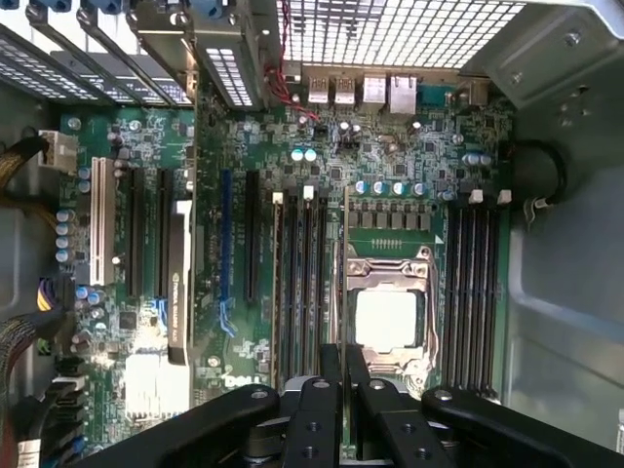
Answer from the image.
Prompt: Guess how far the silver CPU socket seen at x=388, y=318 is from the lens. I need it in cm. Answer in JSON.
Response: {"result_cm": 27.0}

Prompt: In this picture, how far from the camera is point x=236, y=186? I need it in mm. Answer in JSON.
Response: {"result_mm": 271}

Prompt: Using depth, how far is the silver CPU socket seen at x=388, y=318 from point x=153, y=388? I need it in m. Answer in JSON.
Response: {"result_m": 0.170}

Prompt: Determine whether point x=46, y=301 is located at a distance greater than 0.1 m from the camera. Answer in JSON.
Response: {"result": true}

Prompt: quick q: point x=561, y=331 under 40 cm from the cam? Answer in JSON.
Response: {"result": true}

